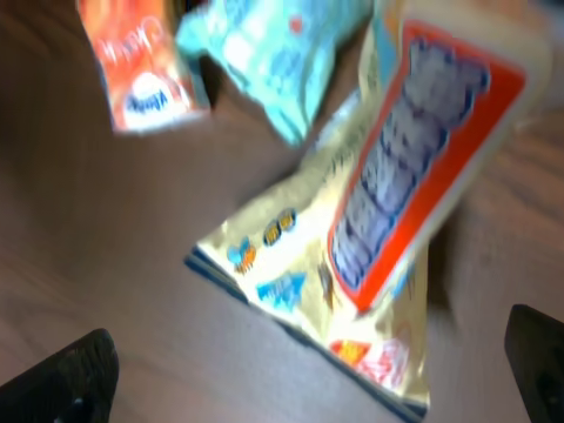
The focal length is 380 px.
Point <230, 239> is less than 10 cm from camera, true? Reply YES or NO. NO
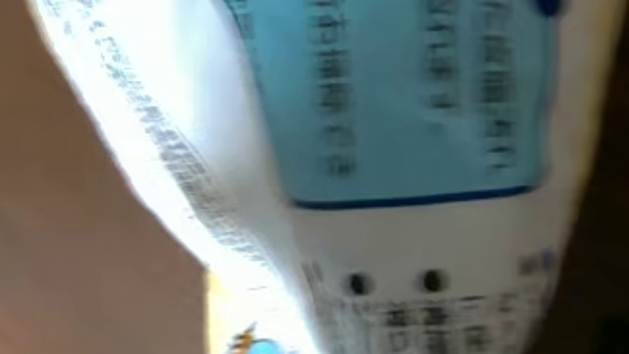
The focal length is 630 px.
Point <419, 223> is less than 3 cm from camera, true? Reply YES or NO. NO
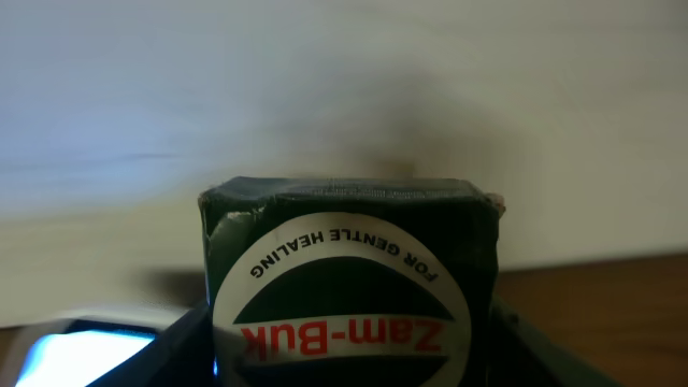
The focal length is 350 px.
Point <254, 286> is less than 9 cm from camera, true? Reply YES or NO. YES
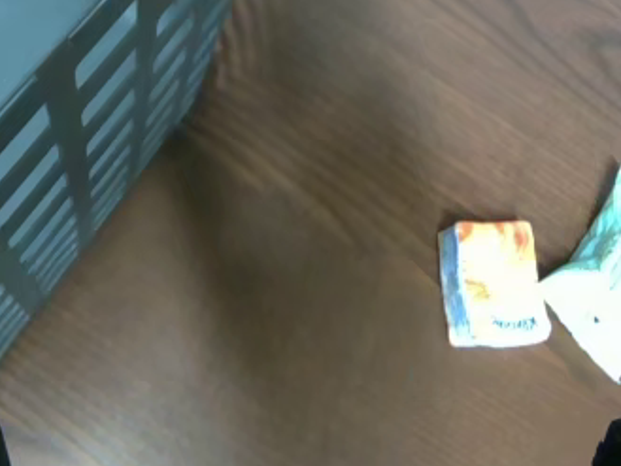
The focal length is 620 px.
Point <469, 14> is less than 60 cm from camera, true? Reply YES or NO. YES
